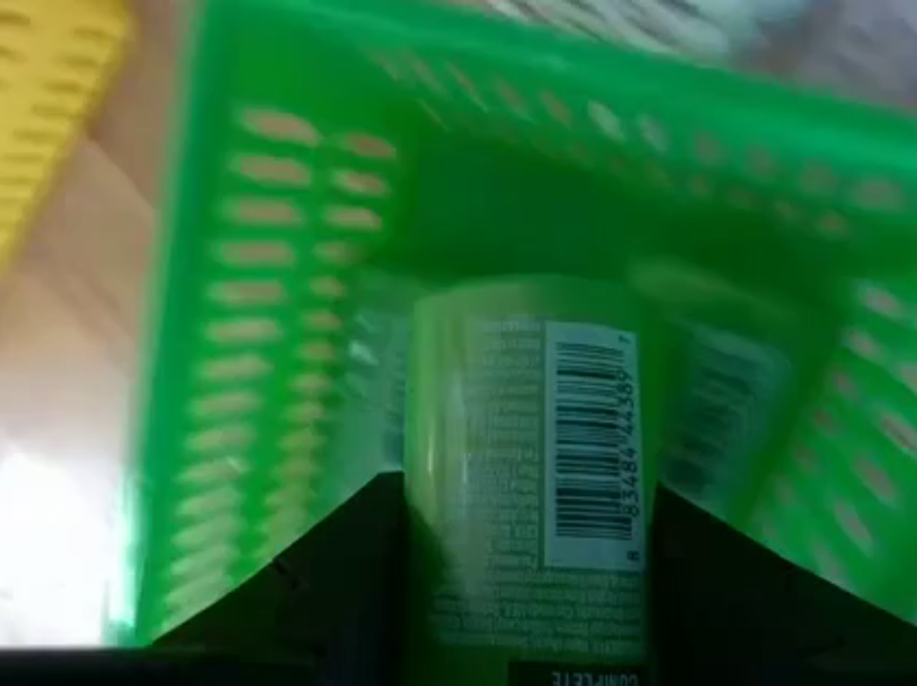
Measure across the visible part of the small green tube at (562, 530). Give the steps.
Real size: about 2.8 cm
Opposite edges: (412, 530), (650, 530)
Size in the image = 650 - 412 = 238 px
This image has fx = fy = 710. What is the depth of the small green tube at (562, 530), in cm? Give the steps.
Depth = focal length * real size / size in the image = 710 * 2.8 / 238 = 8.4 cm
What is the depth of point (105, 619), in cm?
21.5
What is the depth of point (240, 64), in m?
0.098
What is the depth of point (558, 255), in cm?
13.1
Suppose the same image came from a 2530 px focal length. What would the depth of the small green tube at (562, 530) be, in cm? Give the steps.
Depth = focal length * real size / size in the image = 2530 * 2.8 / 238 = 29.8 cm
